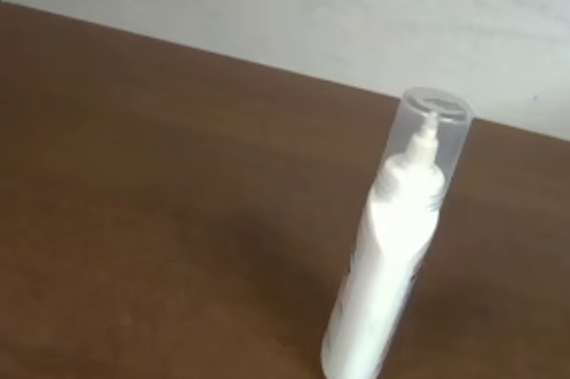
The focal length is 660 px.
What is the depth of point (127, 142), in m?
0.463
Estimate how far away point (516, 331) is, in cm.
37.6
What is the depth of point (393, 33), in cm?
60.7
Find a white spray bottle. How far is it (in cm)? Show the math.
Pixel: (434, 117)
Edge pixels: (359, 230), (424, 251)
Size in pixels = sqrt((424 - 359)**2 + (251 - 230)**2) = 68 px
True size ~ 2.8 cm
Distance from the camera = focal length * true size / size in pixels = 660 * 2.8 / 68 = 27.2 cm
